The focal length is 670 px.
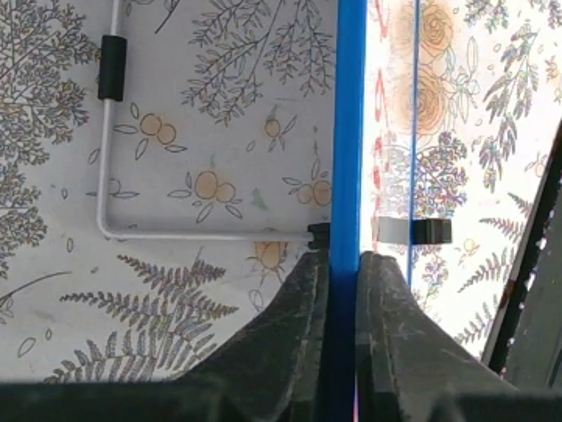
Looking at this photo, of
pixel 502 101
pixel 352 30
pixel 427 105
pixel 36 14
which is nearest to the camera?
pixel 352 30

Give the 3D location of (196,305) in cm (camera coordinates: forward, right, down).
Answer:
(31.4, -3.7, 4.3)

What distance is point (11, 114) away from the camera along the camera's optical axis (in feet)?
0.911

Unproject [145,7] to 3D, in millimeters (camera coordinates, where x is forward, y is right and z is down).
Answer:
(297, -58, -89)

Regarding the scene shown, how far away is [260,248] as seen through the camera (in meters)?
0.325

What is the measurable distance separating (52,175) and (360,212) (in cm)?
19.0

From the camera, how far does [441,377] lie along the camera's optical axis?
0.256 feet

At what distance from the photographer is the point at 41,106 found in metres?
0.282

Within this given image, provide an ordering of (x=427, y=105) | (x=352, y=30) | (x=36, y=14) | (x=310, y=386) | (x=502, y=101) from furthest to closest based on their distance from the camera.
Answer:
(x=502, y=101), (x=427, y=105), (x=36, y=14), (x=352, y=30), (x=310, y=386)

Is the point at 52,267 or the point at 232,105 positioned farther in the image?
the point at 232,105

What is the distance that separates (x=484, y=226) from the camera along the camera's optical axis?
1.269ft

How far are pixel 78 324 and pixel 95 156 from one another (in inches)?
2.78

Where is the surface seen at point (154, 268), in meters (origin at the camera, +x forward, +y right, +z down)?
(0.305, -0.054, 0.025)

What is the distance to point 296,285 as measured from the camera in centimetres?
11.9

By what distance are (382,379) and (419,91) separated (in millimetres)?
303

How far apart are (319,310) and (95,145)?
208 mm

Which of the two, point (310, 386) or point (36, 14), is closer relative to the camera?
point (310, 386)

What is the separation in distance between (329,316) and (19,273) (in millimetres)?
203

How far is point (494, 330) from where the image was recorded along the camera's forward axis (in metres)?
0.394

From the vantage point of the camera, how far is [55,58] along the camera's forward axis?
283 mm

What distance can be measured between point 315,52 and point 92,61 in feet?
0.349

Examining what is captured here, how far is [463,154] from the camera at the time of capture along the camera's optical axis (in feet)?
1.238

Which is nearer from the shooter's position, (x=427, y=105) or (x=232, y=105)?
(x=232, y=105)
